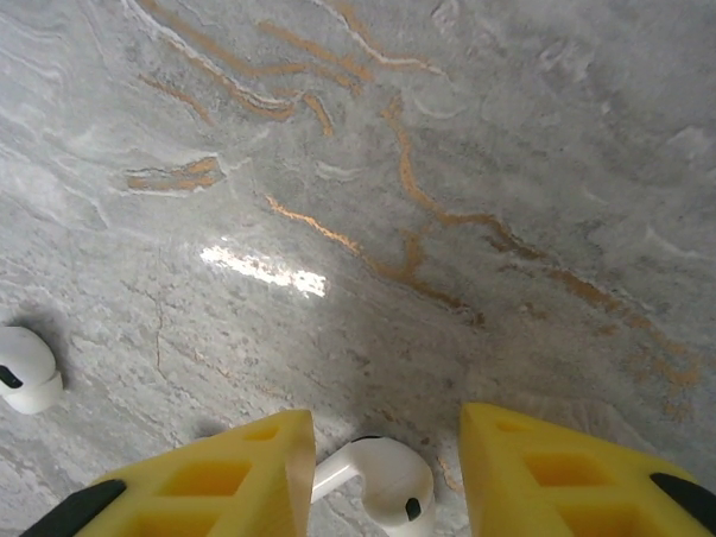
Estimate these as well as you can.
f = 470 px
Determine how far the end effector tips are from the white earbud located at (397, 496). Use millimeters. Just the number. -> 13
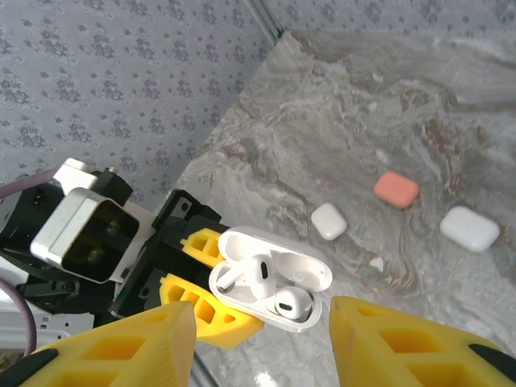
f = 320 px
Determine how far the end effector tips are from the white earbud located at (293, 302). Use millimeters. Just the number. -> 55
